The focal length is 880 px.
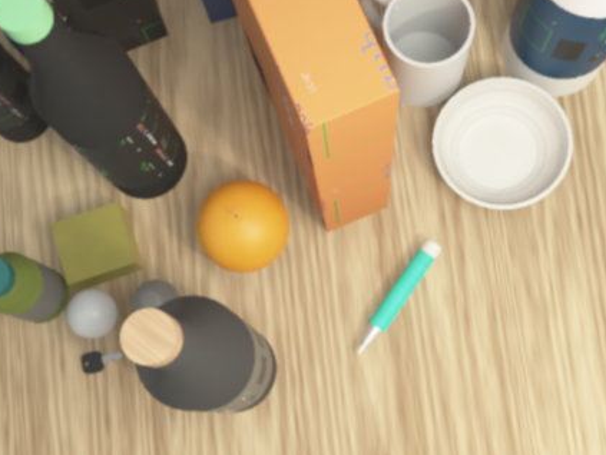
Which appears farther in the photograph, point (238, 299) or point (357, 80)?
point (238, 299)

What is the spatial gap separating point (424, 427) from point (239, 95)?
1.105 feet

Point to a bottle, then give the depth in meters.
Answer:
(20, 288), 0.691 meters

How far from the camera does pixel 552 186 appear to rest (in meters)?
0.734

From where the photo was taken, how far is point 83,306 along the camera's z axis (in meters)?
0.730

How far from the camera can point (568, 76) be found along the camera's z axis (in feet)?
2.421

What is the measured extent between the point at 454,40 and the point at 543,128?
0.357ft

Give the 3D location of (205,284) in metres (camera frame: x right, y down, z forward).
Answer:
(-0.086, 0.050, 0.770)

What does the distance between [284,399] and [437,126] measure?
26.6 cm

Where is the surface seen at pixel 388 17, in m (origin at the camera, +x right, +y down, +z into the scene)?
(0.069, -0.170, 0.723)

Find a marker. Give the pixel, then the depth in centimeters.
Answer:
[400,292], 74.0 centimeters

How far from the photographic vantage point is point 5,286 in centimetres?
67.1

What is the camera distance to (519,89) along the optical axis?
0.761 metres

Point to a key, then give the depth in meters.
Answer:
(96,361), 0.759 meters

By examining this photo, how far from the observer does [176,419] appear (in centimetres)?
74.6

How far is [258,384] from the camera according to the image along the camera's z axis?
0.652 m

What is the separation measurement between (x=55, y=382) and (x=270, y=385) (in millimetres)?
194

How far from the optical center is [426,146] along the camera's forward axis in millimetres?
782

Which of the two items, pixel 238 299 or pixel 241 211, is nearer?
pixel 241 211
